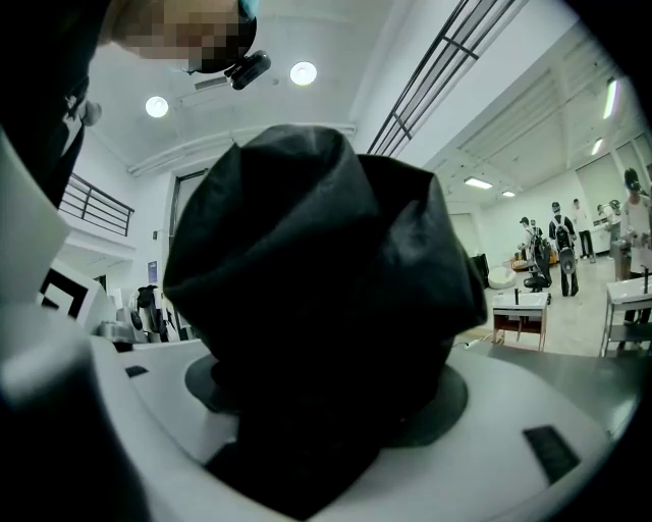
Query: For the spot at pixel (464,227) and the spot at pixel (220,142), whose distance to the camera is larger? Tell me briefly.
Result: That's the spot at pixel (464,227).
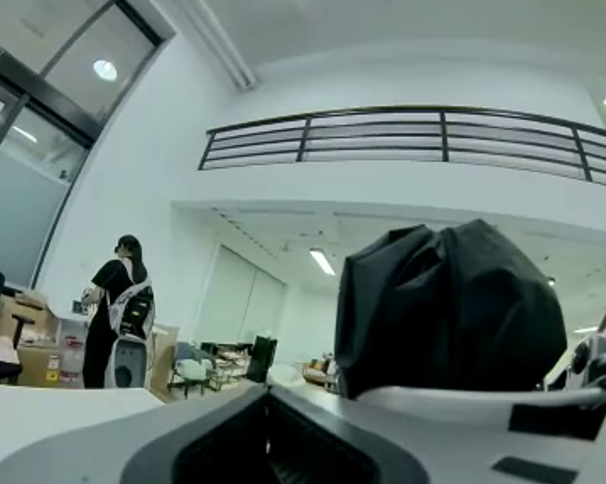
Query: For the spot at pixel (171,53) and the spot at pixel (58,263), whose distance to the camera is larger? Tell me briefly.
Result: That's the spot at pixel (171,53).
